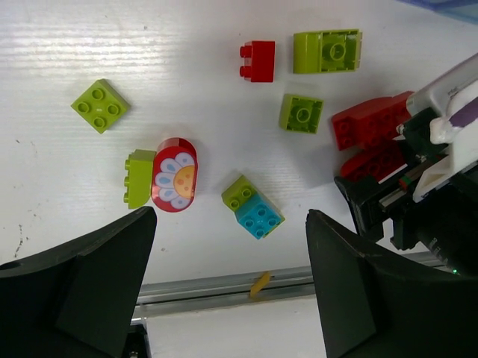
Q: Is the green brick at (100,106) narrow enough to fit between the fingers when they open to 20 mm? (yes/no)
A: no
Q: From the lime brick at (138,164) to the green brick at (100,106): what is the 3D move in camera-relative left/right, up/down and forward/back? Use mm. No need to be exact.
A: 28 mm left, 47 mm up, 11 mm back
